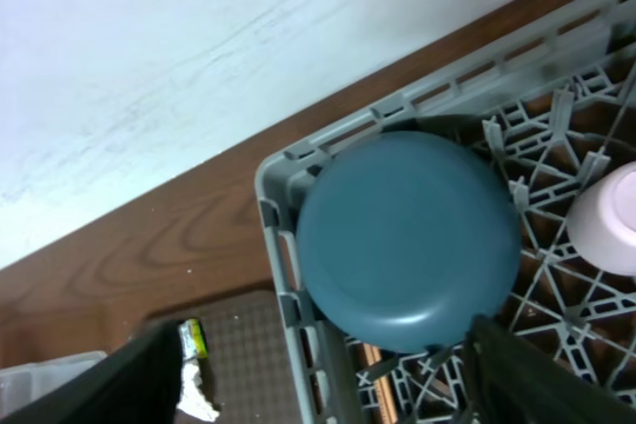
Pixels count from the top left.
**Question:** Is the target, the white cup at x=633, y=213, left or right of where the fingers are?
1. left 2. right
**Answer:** 2.

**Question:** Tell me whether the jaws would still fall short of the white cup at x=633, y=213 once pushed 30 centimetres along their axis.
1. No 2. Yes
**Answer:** 1.

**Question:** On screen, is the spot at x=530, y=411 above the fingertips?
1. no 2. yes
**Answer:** 1.

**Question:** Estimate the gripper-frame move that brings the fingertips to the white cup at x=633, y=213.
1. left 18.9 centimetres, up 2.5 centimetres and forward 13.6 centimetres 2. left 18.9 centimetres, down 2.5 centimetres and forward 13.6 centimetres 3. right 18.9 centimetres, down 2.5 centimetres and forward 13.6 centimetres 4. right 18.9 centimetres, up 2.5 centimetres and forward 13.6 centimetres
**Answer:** 3.

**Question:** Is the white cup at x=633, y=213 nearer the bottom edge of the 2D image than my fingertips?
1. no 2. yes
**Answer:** 1.

